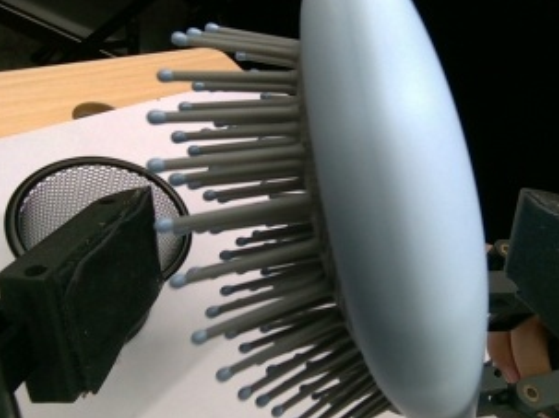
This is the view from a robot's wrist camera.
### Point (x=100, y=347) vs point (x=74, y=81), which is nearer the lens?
Point (x=100, y=347)

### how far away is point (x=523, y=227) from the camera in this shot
8.7 cm

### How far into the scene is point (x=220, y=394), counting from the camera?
28.4 cm

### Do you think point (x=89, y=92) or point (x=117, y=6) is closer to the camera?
Point (x=89, y=92)

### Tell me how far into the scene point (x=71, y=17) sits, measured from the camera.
83.6 cm

